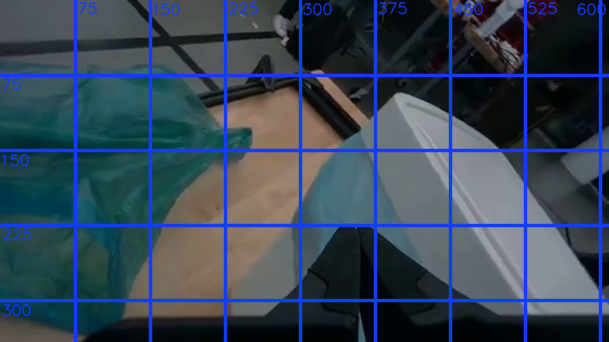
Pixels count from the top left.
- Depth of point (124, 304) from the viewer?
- 33.0 centimeters
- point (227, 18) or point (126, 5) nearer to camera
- point (126, 5)
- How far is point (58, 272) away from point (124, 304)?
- 6.2 centimeters
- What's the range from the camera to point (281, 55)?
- 273.6 centimeters
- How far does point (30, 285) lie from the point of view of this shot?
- 31.2 centimeters
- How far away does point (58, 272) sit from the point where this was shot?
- 32.6 centimeters
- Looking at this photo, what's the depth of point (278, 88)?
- 80.3 centimeters
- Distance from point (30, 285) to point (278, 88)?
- 59.0 centimeters
